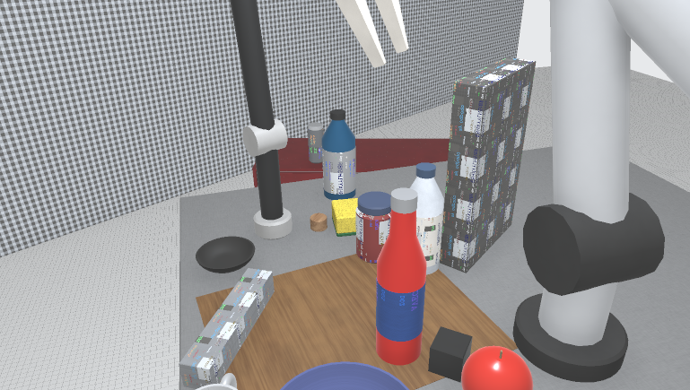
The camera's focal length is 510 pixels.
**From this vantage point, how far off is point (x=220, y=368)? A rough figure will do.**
Estimated at 0.63 m.

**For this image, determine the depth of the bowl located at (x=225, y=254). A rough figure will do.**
Roughly 0.88 m from the viewpoint.

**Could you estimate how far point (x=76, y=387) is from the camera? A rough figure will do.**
About 1.84 m from the camera.

